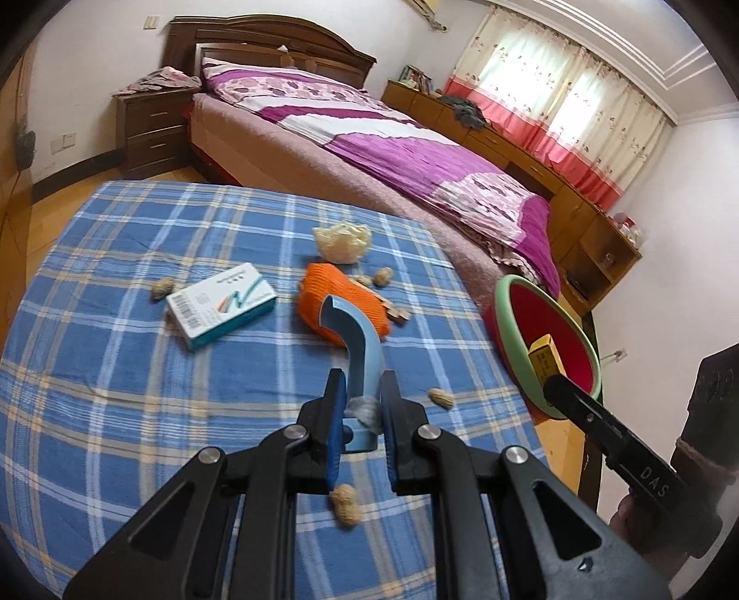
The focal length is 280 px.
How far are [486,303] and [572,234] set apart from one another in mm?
2323

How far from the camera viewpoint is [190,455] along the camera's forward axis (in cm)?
14.5

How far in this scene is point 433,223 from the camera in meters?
0.781

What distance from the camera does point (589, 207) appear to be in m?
1.999

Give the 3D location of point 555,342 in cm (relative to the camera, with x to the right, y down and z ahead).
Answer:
(36.2, 7.1, 45.4)

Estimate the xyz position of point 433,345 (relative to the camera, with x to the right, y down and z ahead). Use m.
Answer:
(0.074, 0.044, 0.305)

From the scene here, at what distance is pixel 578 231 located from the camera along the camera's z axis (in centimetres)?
212.9

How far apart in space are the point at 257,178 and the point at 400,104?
2679mm

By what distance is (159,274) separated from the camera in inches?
8.83

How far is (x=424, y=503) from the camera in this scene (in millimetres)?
182

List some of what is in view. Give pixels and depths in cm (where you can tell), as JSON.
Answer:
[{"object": "nightstand", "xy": [153, 125]}, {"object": "orange net bag", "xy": [319, 286]}, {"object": "crumpled pale wrapper", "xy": [341, 239], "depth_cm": 30.0}, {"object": "blue checked tablecloth", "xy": [116, 369]}, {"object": "bin", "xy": [512, 342], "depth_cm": 31.4}, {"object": "yellow box", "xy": [545, 352], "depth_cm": 15.2}]

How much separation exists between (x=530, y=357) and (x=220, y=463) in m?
0.176

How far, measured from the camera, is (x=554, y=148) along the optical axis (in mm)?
2315

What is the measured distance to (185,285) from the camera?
230mm

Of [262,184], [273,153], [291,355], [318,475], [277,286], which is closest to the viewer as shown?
[318,475]

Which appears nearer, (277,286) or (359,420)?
(359,420)

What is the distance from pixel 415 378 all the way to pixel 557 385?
0.144 metres

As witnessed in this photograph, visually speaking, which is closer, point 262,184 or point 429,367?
point 429,367
